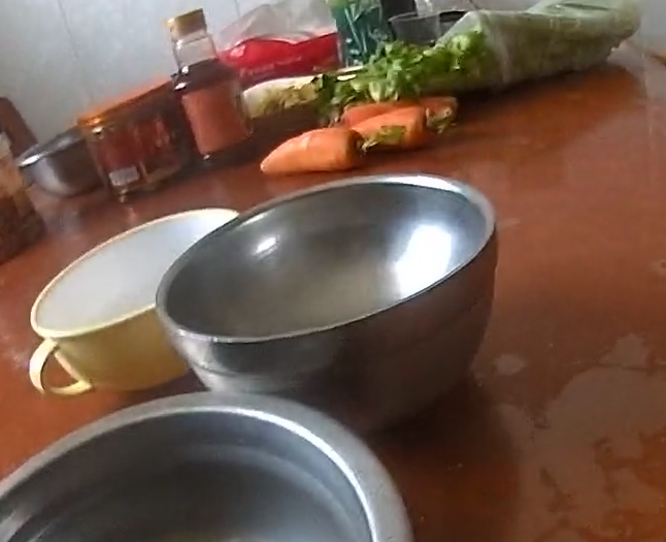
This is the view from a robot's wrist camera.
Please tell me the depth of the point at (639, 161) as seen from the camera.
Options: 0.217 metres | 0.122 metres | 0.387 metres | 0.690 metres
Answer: 0.387 metres
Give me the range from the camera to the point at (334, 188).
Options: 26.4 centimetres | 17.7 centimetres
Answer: 26.4 centimetres
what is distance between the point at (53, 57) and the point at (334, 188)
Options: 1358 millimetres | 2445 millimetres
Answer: 1358 millimetres
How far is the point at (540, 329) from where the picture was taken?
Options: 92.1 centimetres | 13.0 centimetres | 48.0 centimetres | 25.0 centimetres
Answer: 25.0 centimetres
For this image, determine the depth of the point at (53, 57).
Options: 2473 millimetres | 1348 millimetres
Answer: 1348 millimetres
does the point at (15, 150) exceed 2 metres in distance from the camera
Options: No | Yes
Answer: No
